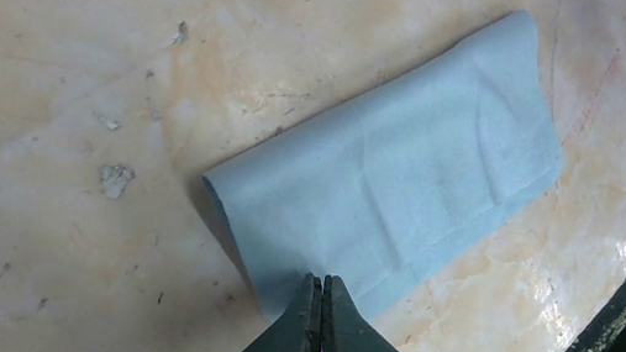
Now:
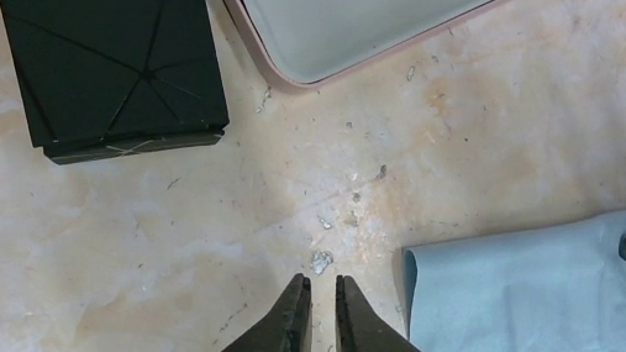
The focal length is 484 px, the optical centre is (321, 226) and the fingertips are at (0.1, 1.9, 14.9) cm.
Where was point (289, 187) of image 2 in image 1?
[32, 74]
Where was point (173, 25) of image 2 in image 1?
out of view
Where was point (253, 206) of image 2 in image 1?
out of view
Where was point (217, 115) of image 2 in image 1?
out of view
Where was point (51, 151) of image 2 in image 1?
out of view
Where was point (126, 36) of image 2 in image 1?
out of view
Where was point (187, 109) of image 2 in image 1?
out of view
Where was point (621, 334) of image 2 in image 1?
[516, 181]
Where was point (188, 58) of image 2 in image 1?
out of view
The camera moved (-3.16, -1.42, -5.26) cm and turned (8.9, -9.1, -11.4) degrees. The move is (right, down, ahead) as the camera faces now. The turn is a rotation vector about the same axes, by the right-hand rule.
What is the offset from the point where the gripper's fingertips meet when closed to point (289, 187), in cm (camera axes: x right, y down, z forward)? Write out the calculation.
In image 1: (32, 74)
Lens distortion: small
Without the rotation = (32, 74) rotated by (-8.9, 9.1, 11.4) degrees = (161, 120)
Disparity in x = 161 − 289 = -128 px
Pixels from centre = 161 − 321 = -160 px
Depth = (focal length × move right − pixels from centre × move ahead) / disparity = (484 × (-3.16) − (-160) × (-5.26)) / (-128) = (-1529.44 − 841.6) / (-128) = -2371.04 / (-128) = 18.5 cm
Right of the camera = (x − centre x) × depth / focal length = (289 − 321) × 18.5 / 484 = -1.2 cm
Down from the camera = (y − centre y) × depth / focal length = (187 − 226) × 18.5 / 484 = -1.5 cm
From the fingertips = (right, down, depth) − fingertips = (-1.2, -1.5, 18.5) − (0.1, 1.9, 14.9) = (-1.3, -3.4, 3.6) cm
Would the fingertips close on that exact spot? no
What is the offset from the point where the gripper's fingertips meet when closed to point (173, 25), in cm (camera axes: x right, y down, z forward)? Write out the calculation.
In image 1: out of view, so can't triangulate
Estimated depth ≈ 13.5 cm
Right of the camera = (x − centre x) × depth / focal length = (173 − 321) × 13.5 / 484 = -4.1 cm
Down from the camera = (y − centre y) × depth / focal length = (25 − 226) × 13.5 / 484 = -5.6 cm
From the fingertips = (right, down, depth) − fingertips = (-4.1, -5.6, 13.5) − (0.1, 1.9, 14.9) = (-4.2, -7.5, -1.4) cm
Would the fingertips close on that exact spot? no
